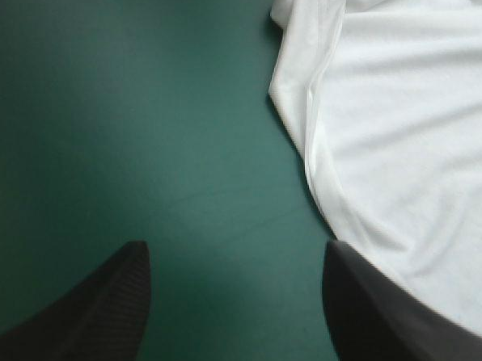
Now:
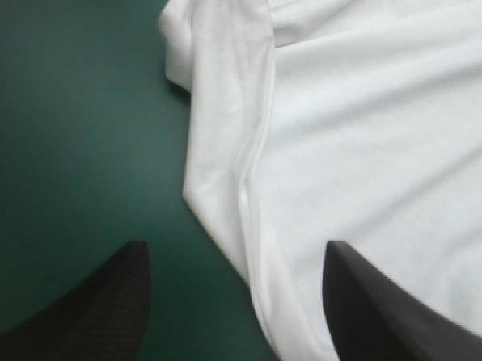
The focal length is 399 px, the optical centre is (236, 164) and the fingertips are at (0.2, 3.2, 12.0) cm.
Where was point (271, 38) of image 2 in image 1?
[344, 0]
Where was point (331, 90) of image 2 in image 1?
[377, 48]
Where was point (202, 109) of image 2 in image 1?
[293, 33]
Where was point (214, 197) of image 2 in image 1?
[289, 96]
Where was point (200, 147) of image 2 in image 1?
[287, 59]
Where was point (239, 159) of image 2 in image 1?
[310, 75]
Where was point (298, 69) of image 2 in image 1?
[357, 30]
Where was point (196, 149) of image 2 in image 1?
[284, 59]
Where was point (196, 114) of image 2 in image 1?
[287, 38]
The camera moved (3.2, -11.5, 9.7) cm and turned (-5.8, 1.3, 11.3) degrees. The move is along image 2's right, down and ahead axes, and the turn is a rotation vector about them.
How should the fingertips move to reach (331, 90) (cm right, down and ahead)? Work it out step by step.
Match in image 1: (377, 48)
Lens distortion: small
With the camera's turn undone = (377, 48) rotated by (5.8, -1.3, -11.3) degrees = (342, -22)
Shift in y = -22 - 90 = -112 px
Pixels from centre = -22 - 164 = -186 px
Depth = (focal length × move down - pixels from centre × move ahead) / shift = (399 × (-11.5) - (-186) × 9.7) / (-112) = (-4588.5 - (-1804.2)) / (-112) = -2784.3 / (-112) = 24.9 cm
Right of the camera = (x - centre x) × depth / focal length = (331 - 236) × 24.9 / 399 = 5.9 cm
Down from the camera = (y - centre y) × depth / focal length = (90 - 164) × 24.9 / 399 = -4.6 cm
From the fingertips = (right, down, depth) - fingertips = (5.9, -4.6, 24.9) - (0.2, 3.2, 12.0) = (5.7, -7.8, 12.9) cm
Between the fingers? no
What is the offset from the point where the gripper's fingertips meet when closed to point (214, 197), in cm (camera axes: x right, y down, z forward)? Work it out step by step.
Match in image 1: (289, 96)
Lens distortion: small
With the camera's turn undone = (289, 96) rotated by (5.8, -1.3, -11.3) degrees = (262, 46)
Shift in y = 46 - 197 = -151 px
Pixels from centre = 46 - 164 = -118 px
Depth = (focal length × move down - pixels from centre × move ahead) / shift = (399 × (-11.5) - (-118) × 9.7) / (-151) = (-4588.5 - (-1144.6)) / (-151) = -3443.9 / (-151) = 22.8 cm
Right of the camera = (x - centre x) × depth / focal length = (214 - 236) × 22.8 / 399 = -1.3 cm
Down from the camera = (y - centre y) × depth / focal length = (197 - 164) × 22.8 / 399 = 1.9 cm
From the fingertips = (right, down, depth) - fingertips = (-1.3, 1.9, 22.8) - (0.2, 3.2, 12.0) = (-1.5, -1.3, 10.8) cm
Between the fingers? no
